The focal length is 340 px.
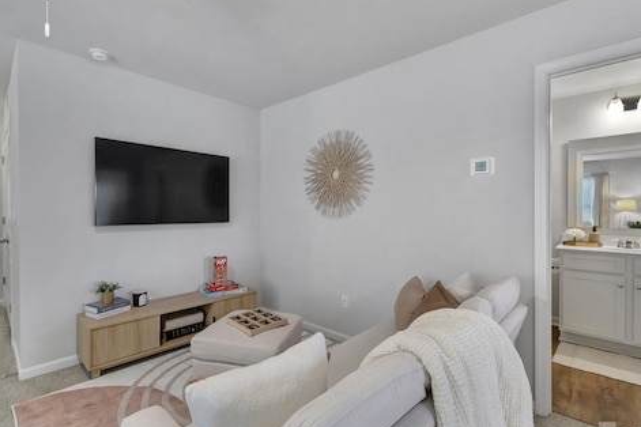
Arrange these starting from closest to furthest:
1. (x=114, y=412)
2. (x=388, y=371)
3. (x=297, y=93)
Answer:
(x=388, y=371)
(x=114, y=412)
(x=297, y=93)

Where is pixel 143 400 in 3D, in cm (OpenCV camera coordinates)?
(-116, 122, 214)

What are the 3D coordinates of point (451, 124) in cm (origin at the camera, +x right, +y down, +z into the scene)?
(94, -65, 250)

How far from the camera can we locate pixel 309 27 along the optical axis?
87.8 inches

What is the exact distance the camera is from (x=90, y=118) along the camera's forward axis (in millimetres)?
2649

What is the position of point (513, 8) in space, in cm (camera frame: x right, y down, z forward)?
(115, -123, 208)

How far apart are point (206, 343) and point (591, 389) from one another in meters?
2.66

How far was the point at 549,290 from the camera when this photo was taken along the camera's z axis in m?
2.11

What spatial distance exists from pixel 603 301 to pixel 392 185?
7.15 ft

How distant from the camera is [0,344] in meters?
2.87

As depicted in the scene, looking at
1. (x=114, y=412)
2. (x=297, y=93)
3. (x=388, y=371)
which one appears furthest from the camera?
(x=297, y=93)

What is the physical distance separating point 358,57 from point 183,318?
2643 millimetres

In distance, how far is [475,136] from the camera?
239cm

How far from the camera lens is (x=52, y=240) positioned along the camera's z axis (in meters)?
2.46

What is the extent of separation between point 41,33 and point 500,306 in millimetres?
3270

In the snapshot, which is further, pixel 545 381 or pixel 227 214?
pixel 227 214

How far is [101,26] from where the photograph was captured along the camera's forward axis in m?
2.14

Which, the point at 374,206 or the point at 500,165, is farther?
the point at 374,206

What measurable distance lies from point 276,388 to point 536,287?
6.19 feet

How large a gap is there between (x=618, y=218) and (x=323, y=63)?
10.7 feet

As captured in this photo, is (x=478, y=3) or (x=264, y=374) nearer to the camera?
(x=264, y=374)

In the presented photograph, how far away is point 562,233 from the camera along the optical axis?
12.1 feet

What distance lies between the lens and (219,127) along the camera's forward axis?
3.57 m
